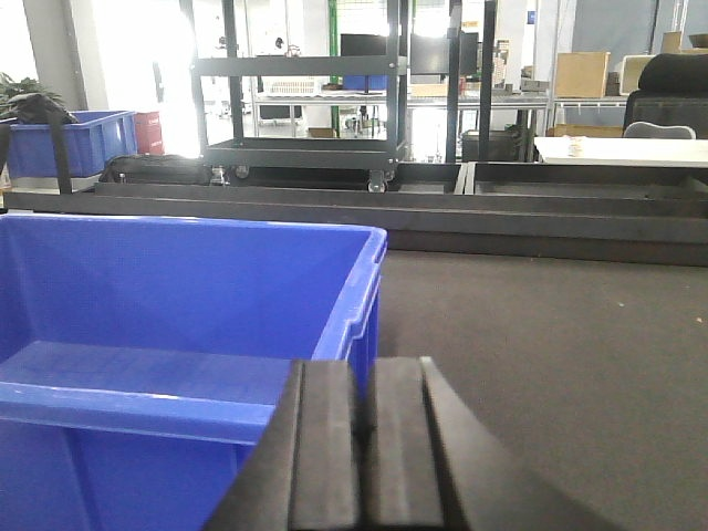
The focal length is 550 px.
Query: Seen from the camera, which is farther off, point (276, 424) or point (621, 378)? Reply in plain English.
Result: Point (621, 378) is more distant.
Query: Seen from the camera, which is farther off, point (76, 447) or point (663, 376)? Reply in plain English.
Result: Point (663, 376) is more distant.
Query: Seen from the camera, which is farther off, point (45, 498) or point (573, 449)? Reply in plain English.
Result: Point (573, 449) is more distant.
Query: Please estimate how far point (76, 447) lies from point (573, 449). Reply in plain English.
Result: About 414 mm apart.
